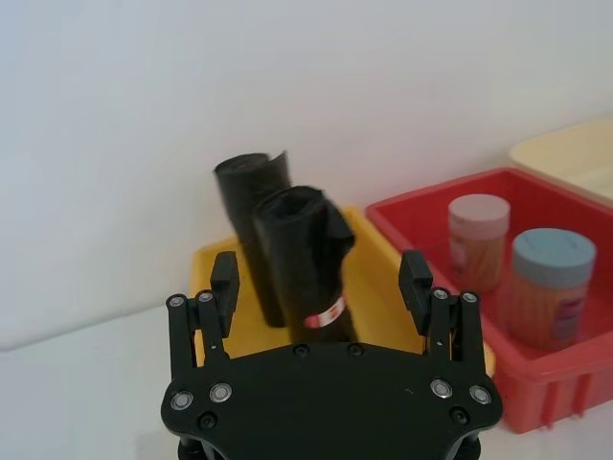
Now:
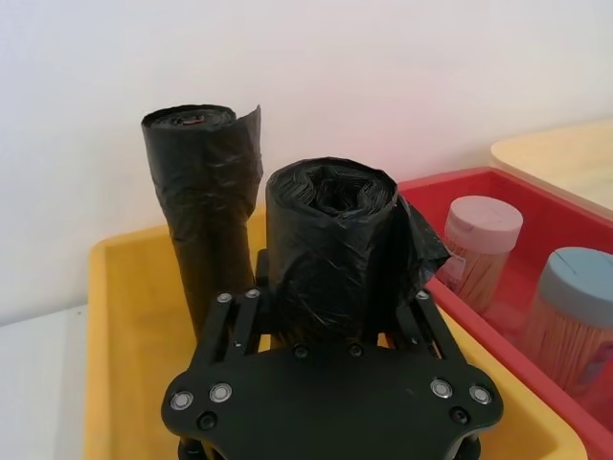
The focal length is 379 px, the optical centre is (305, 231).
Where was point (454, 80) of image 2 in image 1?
[466, 96]
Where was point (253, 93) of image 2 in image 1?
[292, 135]
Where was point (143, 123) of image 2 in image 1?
[214, 170]
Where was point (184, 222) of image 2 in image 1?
[243, 230]
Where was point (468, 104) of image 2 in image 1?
[486, 114]
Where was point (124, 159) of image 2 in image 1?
[208, 192]
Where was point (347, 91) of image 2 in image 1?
[367, 122]
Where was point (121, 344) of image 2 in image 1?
hidden
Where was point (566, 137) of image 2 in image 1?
[605, 127]
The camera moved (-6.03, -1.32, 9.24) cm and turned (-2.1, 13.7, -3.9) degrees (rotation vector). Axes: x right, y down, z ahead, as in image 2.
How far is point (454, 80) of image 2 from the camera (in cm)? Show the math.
Match in image 1: (466, 96)
Lens distortion: small
Without the rotation = (466, 96) rotated by (2.1, -13.7, 3.9) degrees = (377, 98)
Shift in x = 377 − 454 = -77 px
Pixels from centre = 377 − 305 = 72 px
Depth = (focal length × move right − pixels from centre × move ahead) ÷ shift = (379 × (-6.03) − 72 × 9.24) ÷ (-77) = (-2285.37 − 665.28) ÷ (-77) = -2950.65 ÷ (-77) = 38.3 cm
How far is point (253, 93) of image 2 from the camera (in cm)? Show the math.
Match in image 1: (292, 135)
Lens distortion: small
Without the rotation = (292, 135) rotated by (2.1, -13.7, 3.9) degrees = (206, 112)
Shift in x = 206 − 253 = -47 px
Pixels from centre = 206 − 305 = -99 px
Depth = (focal length × move right − pixels from centre × move ahead) ÷ shift = (379 × (-6.03) − (-99) × 9.24) ÷ (-47) = (-2285.37 − (-914.76)) ÷ (-47) = -1370.61 ÷ (-47) = 29.2 cm
